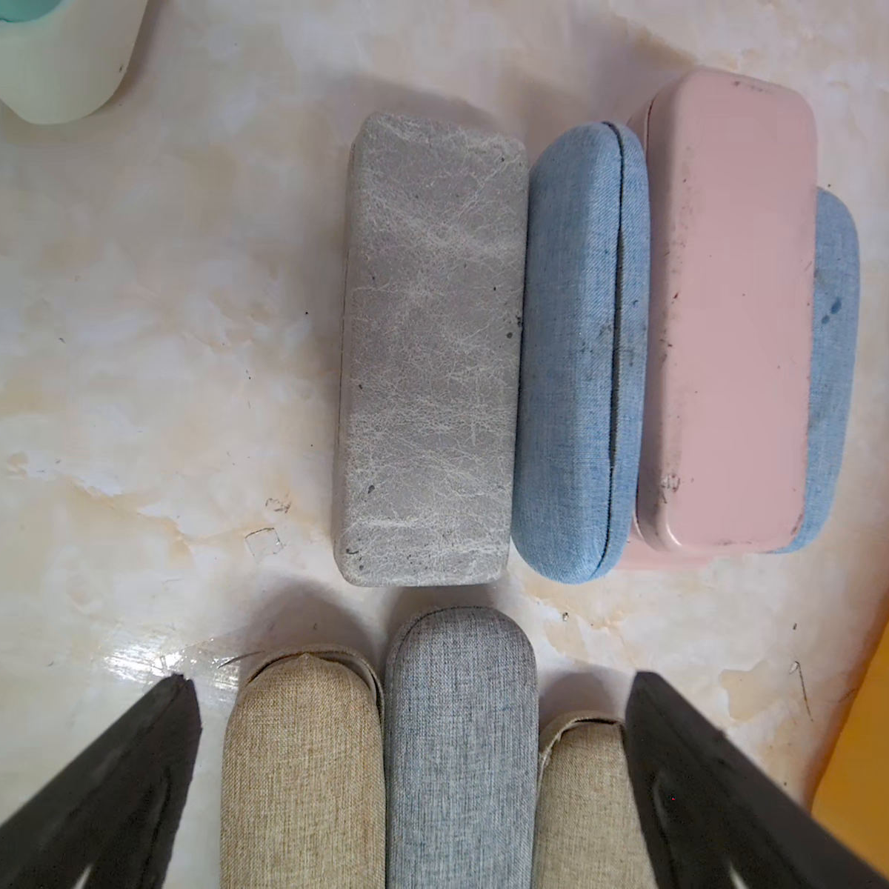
<question>Is the gripper opening of 30 mm too narrow to fit around the broad blue case at pixel (587, 217)?</question>
<answer>Yes.</answer>
<question>From the camera's view, to reach the pink case at pixel (731, 131), which way must the grey case at pixel (424, 452) travel horizontally?</question>
<answer>Right.</answer>
<question>right or left: where does the grey case at pixel (424, 452) have to go to get to the broad blue case at pixel (587, 217)?</question>
<answer>Right.</answer>
